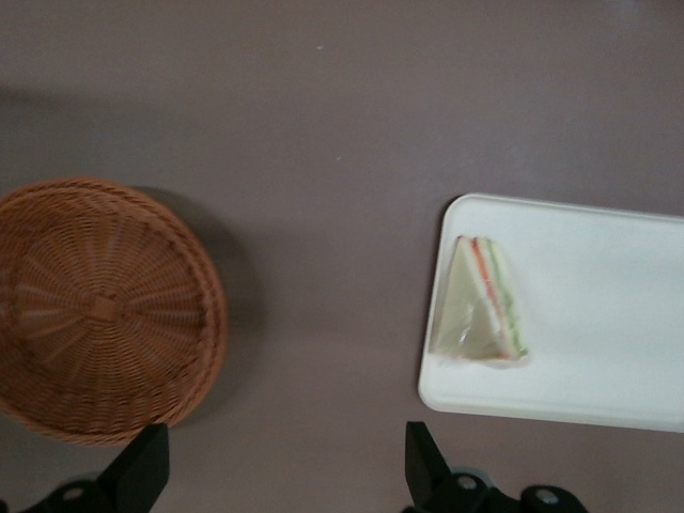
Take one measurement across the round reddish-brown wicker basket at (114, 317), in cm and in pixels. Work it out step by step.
Actual span ≈ 28.1 cm
Edges: (113, 183), (113, 444)
Span in the image = 444 - 183 = 261 px
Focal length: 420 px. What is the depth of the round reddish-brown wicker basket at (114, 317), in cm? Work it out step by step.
Depth = focal length × actual span / span in the image = 420 × 28.1 / 261 = 45.2 cm
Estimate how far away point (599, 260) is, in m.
0.49
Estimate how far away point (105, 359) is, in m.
0.48
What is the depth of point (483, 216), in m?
0.48
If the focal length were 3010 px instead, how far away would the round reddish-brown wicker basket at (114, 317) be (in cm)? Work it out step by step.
Depth = focal length × actual span / span in the image = 3010 × 28.1 / 261 = 324.1 cm
